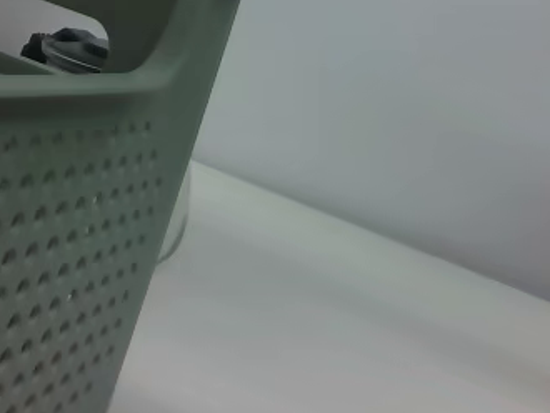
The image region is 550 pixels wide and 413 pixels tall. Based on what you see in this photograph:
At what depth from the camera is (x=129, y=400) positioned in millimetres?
434

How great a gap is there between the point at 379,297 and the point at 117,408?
29.3 cm

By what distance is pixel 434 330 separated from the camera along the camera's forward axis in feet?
2.14

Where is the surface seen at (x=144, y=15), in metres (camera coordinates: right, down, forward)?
(-0.049, -0.072, 0.374)

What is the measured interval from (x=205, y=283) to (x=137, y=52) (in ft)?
0.82

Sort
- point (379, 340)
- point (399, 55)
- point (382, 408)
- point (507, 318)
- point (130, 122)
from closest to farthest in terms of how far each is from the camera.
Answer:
point (130, 122)
point (382, 408)
point (379, 340)
point (507, 318)
point (399, 55)

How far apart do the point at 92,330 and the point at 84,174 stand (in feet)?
0.21

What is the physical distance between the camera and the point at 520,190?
2.777 feet

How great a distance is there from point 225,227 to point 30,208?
486mm

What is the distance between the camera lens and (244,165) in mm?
910

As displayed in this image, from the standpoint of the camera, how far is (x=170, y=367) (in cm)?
47.8

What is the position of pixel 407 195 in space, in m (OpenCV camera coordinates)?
(0.112, -0.010, 0.873)

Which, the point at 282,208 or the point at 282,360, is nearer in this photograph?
the point at 282,360

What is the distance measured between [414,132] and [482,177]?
0.07 metres

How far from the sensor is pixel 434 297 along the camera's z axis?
72.2 cm

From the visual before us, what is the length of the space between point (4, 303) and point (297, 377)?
0.28 metres

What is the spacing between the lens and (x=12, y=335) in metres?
0.27

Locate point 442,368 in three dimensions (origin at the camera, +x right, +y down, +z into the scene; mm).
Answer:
(93, 91, 588)

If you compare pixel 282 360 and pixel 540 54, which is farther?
pixel 540 54

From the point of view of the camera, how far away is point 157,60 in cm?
28.4

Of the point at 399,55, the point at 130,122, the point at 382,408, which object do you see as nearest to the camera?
the point at 130,122

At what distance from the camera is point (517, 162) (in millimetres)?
843

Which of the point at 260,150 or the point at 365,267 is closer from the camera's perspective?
the point at 365,267
